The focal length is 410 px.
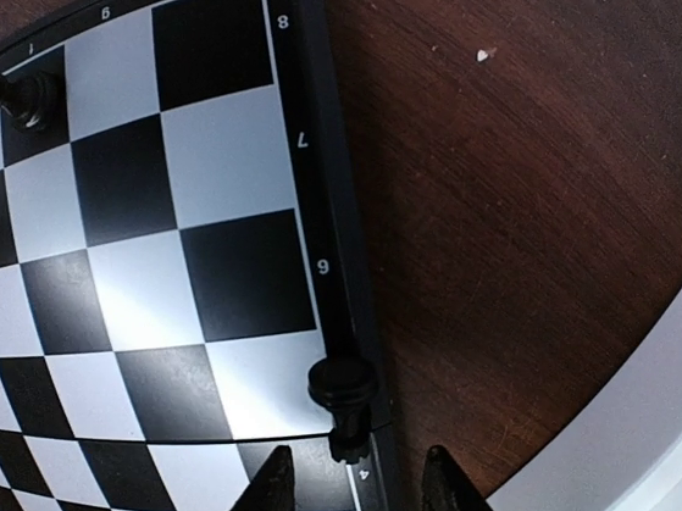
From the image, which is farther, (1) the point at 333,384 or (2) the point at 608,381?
(2) the point at 608,381

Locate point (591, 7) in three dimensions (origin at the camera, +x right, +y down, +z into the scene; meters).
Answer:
(0.081, -0.081, 0.101)

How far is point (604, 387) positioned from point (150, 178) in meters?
0.158

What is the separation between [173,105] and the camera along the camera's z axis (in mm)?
97

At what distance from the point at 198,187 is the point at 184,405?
6.3cm

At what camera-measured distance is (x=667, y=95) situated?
0.341ft

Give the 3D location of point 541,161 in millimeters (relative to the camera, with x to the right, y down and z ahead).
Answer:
(59, -28, 111)

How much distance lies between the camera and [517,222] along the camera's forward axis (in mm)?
114

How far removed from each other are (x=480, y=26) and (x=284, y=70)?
0.060 meters

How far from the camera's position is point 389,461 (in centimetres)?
11.2

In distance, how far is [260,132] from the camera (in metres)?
0.098

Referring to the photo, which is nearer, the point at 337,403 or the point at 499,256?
the point at 337,403

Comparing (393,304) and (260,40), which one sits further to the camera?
(393,304)

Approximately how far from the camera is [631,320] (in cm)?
11.8

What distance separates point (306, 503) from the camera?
0.116 m

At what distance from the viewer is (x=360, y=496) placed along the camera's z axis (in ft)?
0.376

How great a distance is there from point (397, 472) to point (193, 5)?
0.477 ft

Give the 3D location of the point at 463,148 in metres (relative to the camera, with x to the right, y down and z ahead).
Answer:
(0.035, -0.030, 0.112)

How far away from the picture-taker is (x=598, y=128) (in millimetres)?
108

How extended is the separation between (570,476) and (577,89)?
0.401 ft
